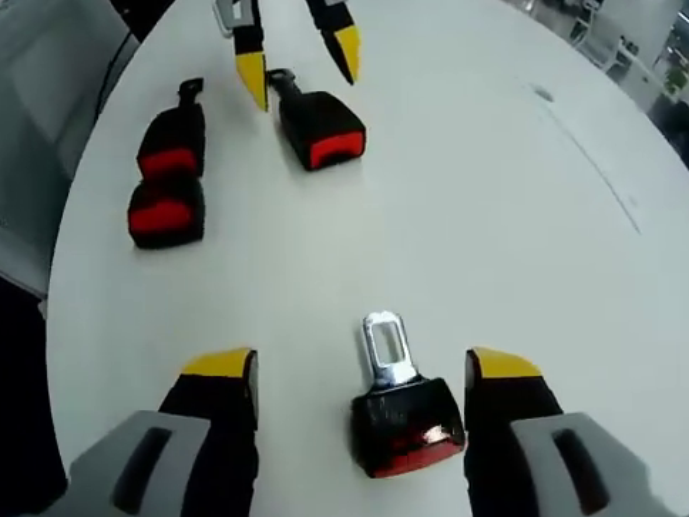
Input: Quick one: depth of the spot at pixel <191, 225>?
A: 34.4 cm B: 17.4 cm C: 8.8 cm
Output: B
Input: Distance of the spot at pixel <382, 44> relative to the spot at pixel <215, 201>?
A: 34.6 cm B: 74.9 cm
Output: A
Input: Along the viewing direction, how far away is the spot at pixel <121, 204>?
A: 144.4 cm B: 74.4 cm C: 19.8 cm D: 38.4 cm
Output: C
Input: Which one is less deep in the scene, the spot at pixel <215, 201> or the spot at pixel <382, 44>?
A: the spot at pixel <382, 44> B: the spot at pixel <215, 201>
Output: B
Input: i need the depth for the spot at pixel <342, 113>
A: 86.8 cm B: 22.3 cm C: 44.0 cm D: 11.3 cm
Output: B
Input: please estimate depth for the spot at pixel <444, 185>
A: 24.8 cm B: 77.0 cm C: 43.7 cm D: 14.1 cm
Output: A
